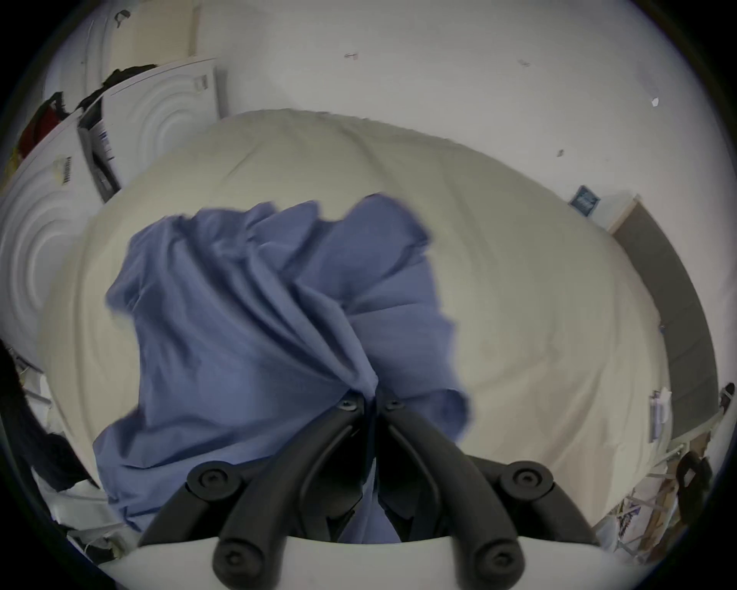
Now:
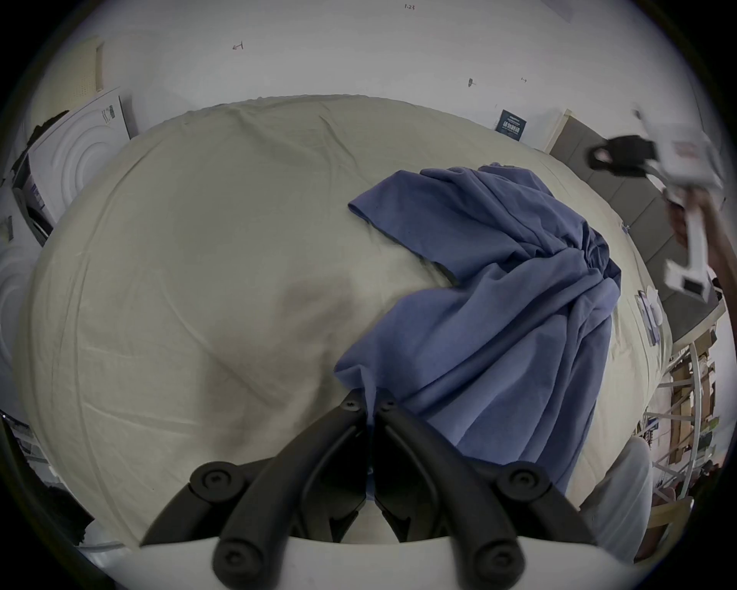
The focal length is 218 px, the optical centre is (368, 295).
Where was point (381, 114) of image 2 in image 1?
[498, 186]
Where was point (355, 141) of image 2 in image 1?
[500, 232]
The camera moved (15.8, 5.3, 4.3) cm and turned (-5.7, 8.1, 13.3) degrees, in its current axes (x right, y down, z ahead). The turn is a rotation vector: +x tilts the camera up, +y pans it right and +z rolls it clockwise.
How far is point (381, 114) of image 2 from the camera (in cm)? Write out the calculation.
Same point in image 1: (498, 186)
Lens distortion: too large to triangulate
Depth: about 40.9 cm
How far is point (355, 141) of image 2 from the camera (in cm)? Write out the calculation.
Same point in image 1: (500, 232)
Lens distortion: too large to triangulate
Depth: about 27.2 cm
